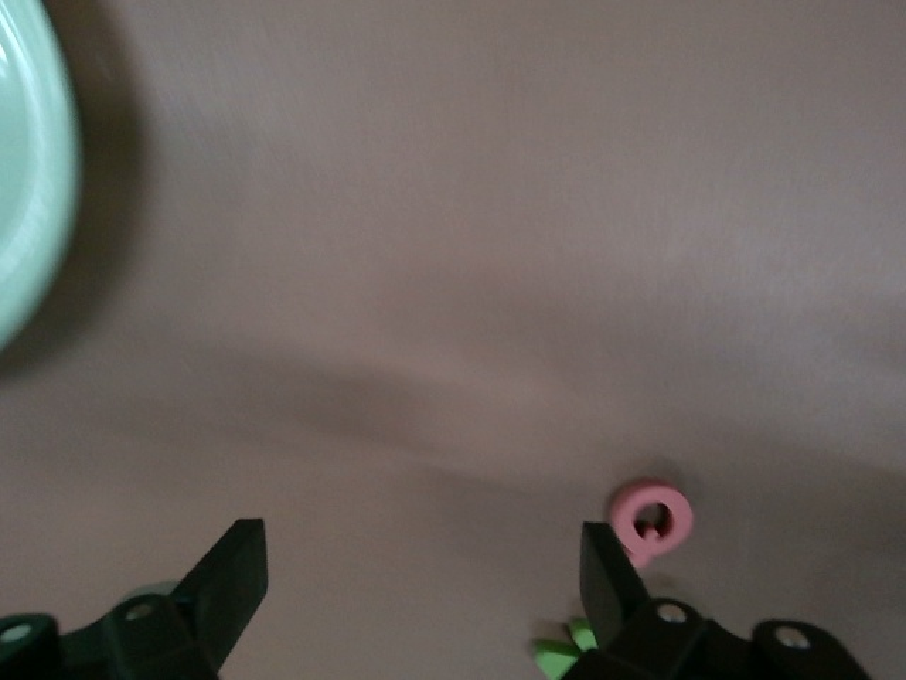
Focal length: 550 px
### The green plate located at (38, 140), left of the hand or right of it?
Left

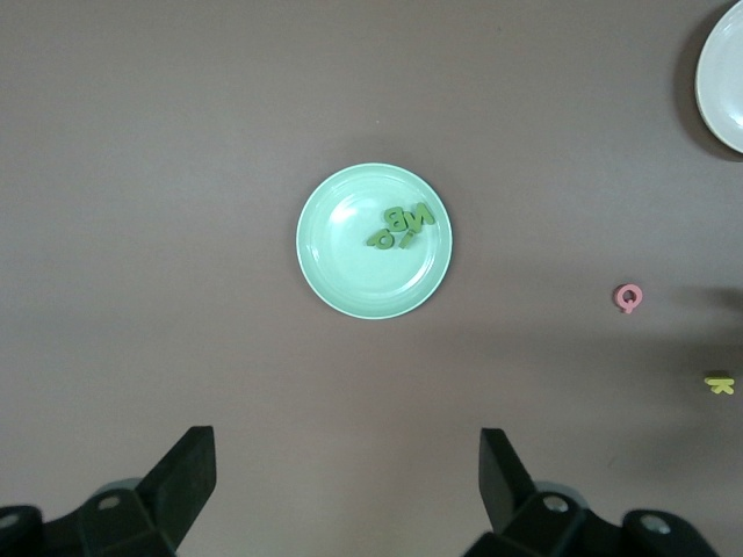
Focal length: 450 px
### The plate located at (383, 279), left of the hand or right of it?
Right

